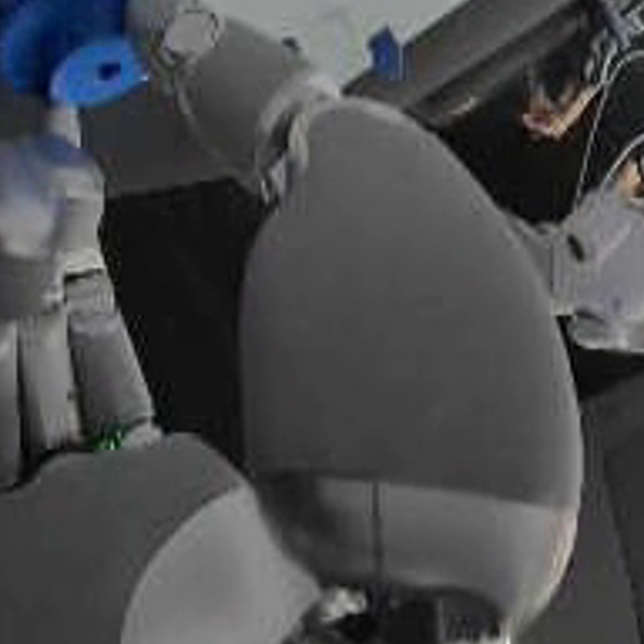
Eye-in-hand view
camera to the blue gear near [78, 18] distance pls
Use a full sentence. The blue gear near [78, 18] lies at roughly 91 millimetres from the camera.
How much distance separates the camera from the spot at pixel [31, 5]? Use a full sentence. From the lens, the spot at pixel [31, 5] is about 80 millimetres away.
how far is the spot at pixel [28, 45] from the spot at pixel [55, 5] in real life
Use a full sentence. As the crow flies, the spot at pixel [55, 5] to the spot at pixel [28, 45] is 15 millimetres.
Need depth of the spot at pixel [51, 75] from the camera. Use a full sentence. The scene depth at the spot at pixel [51, 75] is 98 millimetres.
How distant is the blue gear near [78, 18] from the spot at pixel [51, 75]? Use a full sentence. The straight-line distance between the spot at pixel [51, 75] and the blue gear near [78, 18] is 16 millimetres.
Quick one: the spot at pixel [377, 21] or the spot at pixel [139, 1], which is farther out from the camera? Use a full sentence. Between the spot at pixel [139, 1] and the spot at pixel [377, 21], the more distant from the lens is the spot at pixel [377, 21].
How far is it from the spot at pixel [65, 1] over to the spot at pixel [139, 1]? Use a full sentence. Going straight from the spot at pixel [65, 1] to the spot at pixel [139, 1] covers 21 millimetres.
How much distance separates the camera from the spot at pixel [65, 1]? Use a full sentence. The scene depth at the spot at pixel [65, 1] is 86 millimetres.
